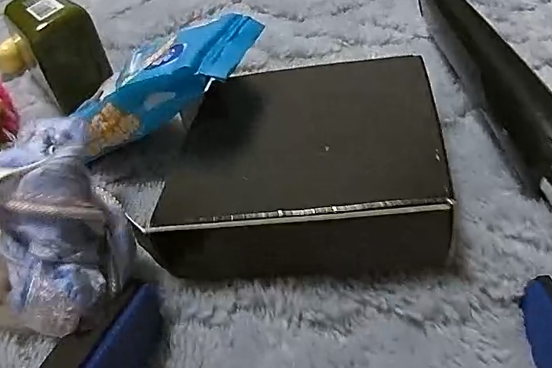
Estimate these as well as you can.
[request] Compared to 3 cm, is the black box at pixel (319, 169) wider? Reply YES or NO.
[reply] YES
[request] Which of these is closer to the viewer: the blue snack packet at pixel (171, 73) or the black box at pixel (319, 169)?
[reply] the black box
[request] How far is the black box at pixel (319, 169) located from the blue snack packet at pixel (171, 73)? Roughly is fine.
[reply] roughly 2 in
